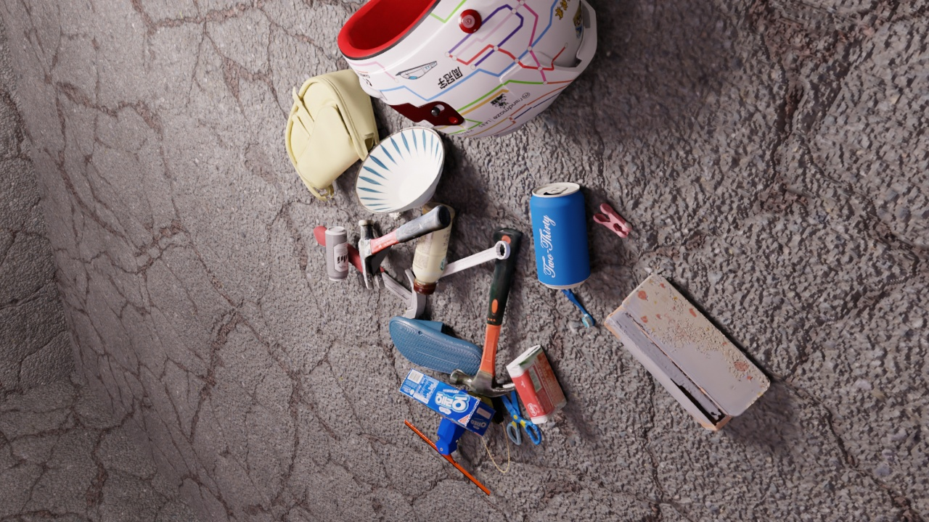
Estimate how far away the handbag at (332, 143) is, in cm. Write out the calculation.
Edge pixels: (328, 72), (328, 199)
Physical size: about 23.6 cm
Size in pixels = 199 - 72 = 127 px
Focal length: about 670 px
Distance from the camera = focal length * physical size / size in pixels = 670 * 23.6 / 127 = 124.5 cm
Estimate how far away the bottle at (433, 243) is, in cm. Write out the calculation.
Edge pixels: (440, 204), (424, 294)
Physical size: about 16.2 cm
Size in pixels = sqrt((440 - 424)^2 + (294 - 204)^2) = 91 px
Distance from the camera = focal length * physical size / size in pixels = 670 * 16.2 / 91 = 119.3 cm
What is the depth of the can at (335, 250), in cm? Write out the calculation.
Edge pixels: (335, 226), (339, 281)
Physical size: about 11.3 cm
Size in pixels = sqrt((339 - 335)^2 + (281 - 226)^2) = 55 px
Distance from the camera = focal length * physical size / size in pixels = 670 * 11.3 / 55 = 137.7 cm
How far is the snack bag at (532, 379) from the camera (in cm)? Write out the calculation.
Edge pixels: (522, 353), (552, 418)
Physical size: about 12.1 cm
Size in pixels = sqrt((552 - 522)^2 + (418 - 353)^2) = 72 px
Distance from the camera = focal length * physical size / size in pixels = 670 * 12.1 / 72 = 112.6 cm
